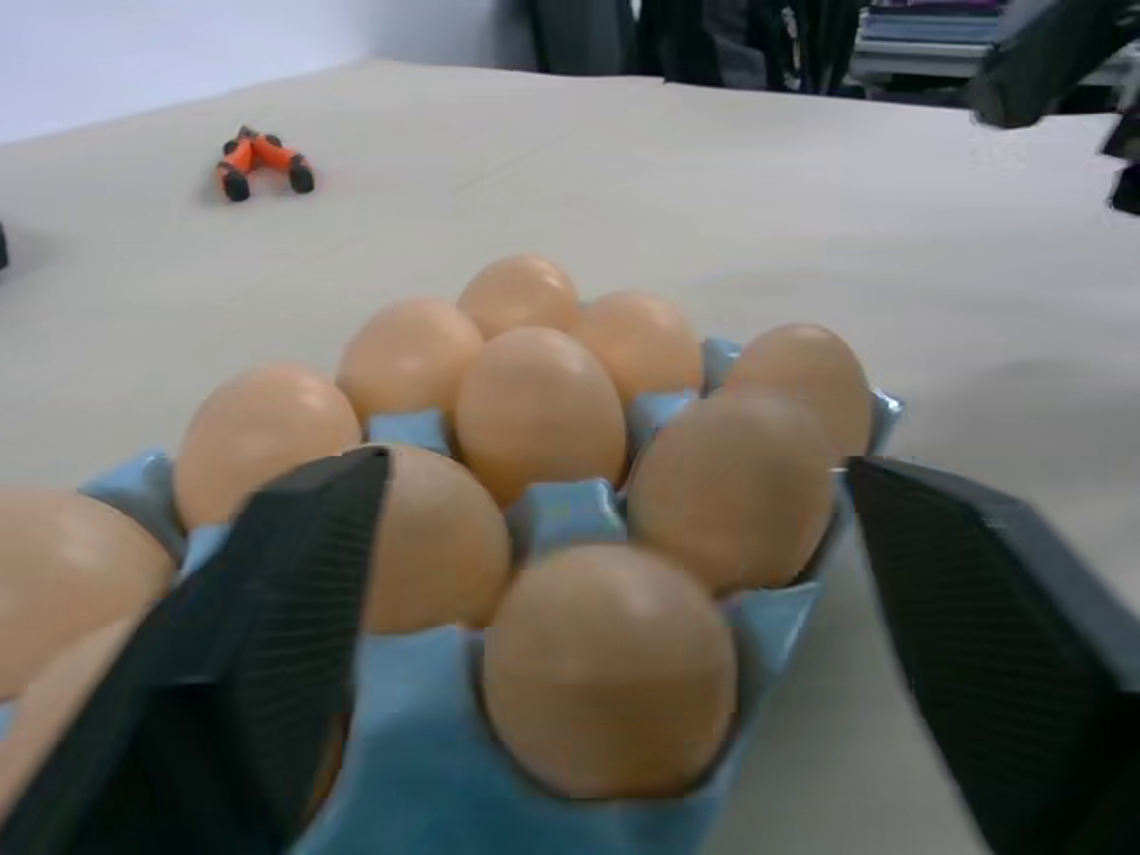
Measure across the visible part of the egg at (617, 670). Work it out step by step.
True span: about 4.0 cm
Endpoints: (480, 670), (738, 670)
Apparent span = 738 - 480 = 258 px
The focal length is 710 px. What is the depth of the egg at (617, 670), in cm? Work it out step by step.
Depth = focal length * true span / apparent span = 710 * 4.0 / 258 = 11.0 cm
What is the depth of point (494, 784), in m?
0.102
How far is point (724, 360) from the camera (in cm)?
19.2
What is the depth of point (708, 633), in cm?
10.7
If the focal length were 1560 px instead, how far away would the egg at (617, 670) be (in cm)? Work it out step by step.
Depth = focal length * true span / apparent span = 1560 * 4.0 / 258 = 24.2 cm
